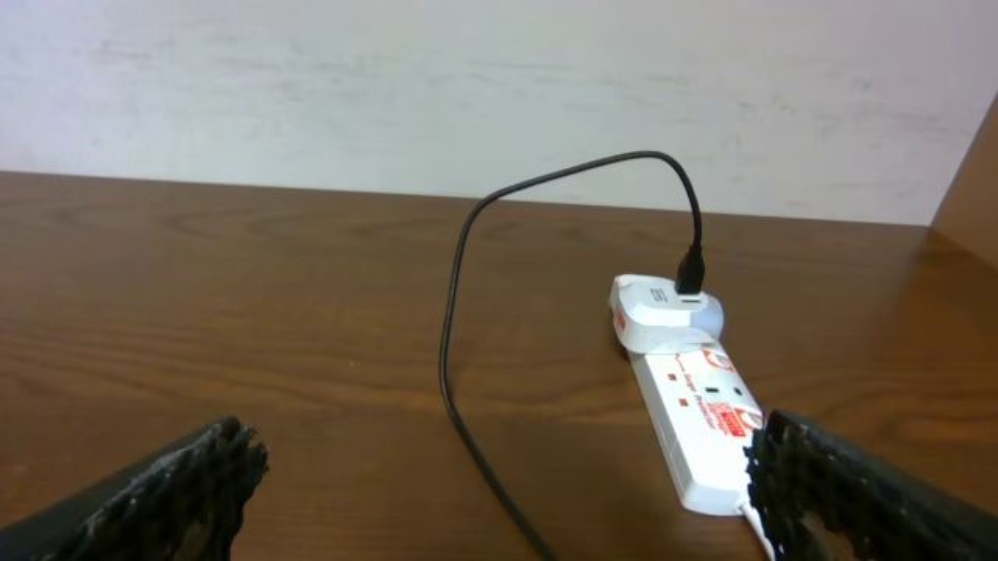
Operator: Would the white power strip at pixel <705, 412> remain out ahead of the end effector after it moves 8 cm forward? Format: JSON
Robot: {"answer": true}
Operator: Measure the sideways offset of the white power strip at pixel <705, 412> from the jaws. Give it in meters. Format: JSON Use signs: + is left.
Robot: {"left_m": -0.124}
